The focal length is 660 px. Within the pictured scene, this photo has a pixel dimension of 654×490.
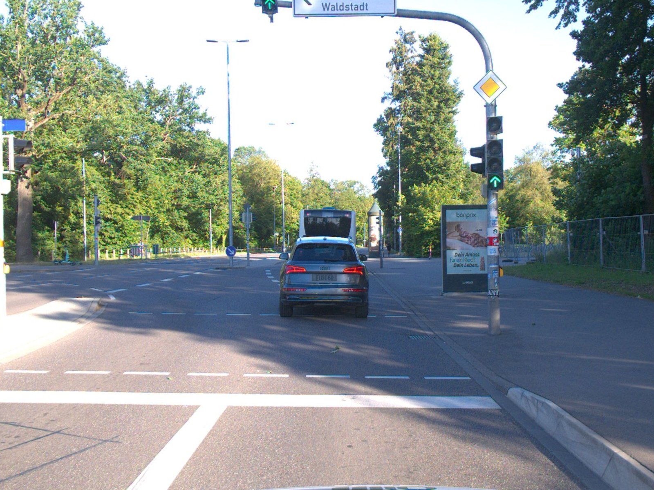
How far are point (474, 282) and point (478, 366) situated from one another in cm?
991

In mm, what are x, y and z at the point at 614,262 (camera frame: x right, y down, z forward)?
(10590, 628, 23956)

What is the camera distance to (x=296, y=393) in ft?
37.4

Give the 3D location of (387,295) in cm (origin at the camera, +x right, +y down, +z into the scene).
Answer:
(178, 142, 1939)

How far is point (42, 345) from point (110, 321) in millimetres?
2903

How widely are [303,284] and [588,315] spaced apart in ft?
18.0

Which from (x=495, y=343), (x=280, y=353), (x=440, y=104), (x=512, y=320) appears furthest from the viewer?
(x=440, y=104)

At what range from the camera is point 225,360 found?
8808 mm

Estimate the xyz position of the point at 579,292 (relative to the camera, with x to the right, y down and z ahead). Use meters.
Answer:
(6.45, 1.16, 16.66)

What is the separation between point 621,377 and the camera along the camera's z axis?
6.95 meters

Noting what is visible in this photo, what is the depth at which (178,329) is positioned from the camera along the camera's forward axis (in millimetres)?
11794

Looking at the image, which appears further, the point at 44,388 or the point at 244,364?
the point at 244,364

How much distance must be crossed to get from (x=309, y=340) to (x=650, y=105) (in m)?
22.2

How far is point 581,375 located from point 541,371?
0.62 m

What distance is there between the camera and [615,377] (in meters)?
6.96

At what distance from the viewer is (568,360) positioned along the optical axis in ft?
27.5

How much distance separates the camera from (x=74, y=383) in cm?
732

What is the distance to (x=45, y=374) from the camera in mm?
7843

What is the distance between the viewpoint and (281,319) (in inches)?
527

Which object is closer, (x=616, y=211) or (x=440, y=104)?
(x=616, y=211)

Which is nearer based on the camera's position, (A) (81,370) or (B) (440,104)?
(A) (81,370)

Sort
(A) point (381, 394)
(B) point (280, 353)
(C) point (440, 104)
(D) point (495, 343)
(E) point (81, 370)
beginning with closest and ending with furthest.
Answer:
(A) point (381, 394) < (E) point (81, 370) < (B) point (280, 353) < (D) point (495, 343) < (C) point (440, 104)

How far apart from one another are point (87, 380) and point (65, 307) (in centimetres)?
818
